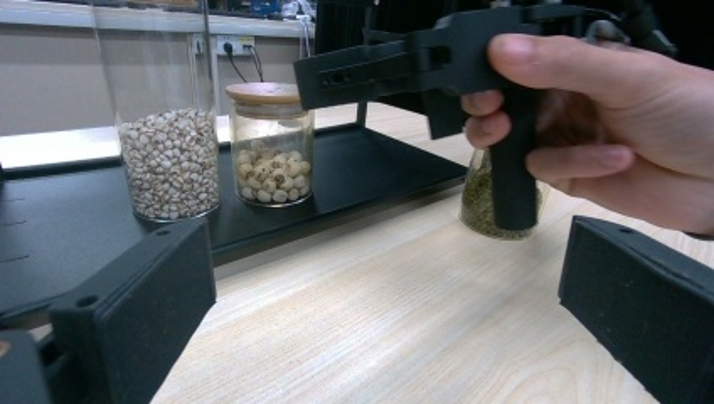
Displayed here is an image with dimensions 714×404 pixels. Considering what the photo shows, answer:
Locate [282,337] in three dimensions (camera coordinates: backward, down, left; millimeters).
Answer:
(-186, 69, 38)

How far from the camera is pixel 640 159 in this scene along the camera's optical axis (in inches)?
7.42

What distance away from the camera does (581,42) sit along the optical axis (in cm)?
16.1

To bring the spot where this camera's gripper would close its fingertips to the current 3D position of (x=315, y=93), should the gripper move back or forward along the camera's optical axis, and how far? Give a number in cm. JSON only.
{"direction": "forward", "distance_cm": 7.7}

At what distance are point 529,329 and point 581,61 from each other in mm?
143

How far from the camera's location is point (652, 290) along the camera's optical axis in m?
0.069

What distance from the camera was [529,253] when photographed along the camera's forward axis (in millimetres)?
287

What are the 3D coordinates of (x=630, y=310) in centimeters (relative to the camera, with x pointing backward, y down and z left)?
(-7.4, 2.2, -5.6)

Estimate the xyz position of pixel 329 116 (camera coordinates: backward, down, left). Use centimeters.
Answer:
(-64.3, -15.0, 4.9)

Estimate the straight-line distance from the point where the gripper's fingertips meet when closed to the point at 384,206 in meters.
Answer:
0.215

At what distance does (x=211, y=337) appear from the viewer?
0.596 feet

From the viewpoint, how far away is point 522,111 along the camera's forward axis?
205 mm

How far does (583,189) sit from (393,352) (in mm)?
145

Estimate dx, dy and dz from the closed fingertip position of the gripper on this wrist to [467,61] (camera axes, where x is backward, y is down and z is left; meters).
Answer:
(-0.062, -0.075, -0.043)

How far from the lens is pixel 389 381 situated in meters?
0.168

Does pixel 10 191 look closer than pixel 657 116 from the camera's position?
No

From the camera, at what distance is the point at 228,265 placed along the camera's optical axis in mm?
235

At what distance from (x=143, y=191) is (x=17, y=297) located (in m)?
0.092

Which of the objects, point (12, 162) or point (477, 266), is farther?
point (12, 162)

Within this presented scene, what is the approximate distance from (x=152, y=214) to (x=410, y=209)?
0.692 feet

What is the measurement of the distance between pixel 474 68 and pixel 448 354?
0.143 metres

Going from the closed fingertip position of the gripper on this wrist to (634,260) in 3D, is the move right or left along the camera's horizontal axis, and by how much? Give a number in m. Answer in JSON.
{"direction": "right", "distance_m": 0.047}

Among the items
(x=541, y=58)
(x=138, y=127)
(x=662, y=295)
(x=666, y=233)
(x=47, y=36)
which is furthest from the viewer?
(x=47, y=36)

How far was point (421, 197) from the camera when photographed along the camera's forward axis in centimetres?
36.3

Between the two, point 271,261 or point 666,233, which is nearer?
point 271,261

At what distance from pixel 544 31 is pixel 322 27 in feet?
4.238

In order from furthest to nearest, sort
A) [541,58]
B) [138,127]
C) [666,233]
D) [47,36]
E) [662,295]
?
[47,36] → [666,233] → [138,127] → [541,58] → [662,295]
